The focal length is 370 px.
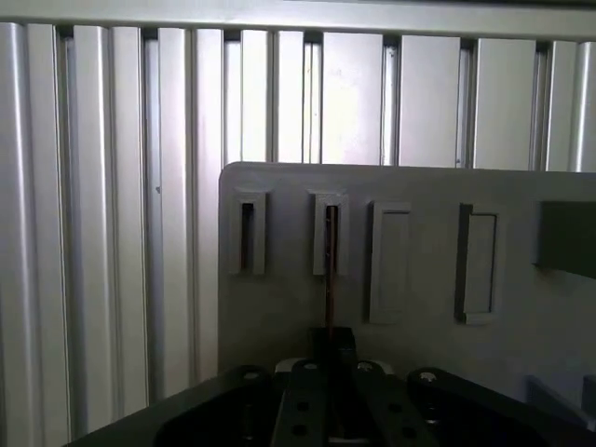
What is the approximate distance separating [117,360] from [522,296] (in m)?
0.209

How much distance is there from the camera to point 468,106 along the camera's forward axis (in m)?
0.187

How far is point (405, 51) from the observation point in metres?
0.181

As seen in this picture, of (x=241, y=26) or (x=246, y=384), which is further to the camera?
(x=241, y=26)

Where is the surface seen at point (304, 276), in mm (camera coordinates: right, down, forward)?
(3, 23, 178)

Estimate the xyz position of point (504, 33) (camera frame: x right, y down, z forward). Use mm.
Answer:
(103, -97, 183)

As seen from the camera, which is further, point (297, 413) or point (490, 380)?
point (490, 380)

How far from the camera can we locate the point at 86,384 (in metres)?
0.187

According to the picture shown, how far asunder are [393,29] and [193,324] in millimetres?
178

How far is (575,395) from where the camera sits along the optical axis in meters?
0.191

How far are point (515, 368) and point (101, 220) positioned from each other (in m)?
0.223

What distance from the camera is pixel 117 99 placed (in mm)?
177

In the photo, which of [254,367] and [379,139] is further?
[379,139]

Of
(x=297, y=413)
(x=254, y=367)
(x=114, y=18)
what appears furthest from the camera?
(x=114, y=18)

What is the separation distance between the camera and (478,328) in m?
0.185

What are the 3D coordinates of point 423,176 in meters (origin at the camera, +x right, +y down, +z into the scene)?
(0.060, -0.025, 0.178)

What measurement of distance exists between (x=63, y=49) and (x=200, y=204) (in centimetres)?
9.9

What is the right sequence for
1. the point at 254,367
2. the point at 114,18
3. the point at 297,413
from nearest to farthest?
1. the point at 297,413
2. the point at 254,367
3. the point at 114,18

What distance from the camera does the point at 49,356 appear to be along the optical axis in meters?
0.184

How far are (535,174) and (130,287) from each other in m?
0.209

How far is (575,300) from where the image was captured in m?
0.188

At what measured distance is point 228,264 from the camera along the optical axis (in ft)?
0.574

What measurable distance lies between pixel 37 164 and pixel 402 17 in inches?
7.58
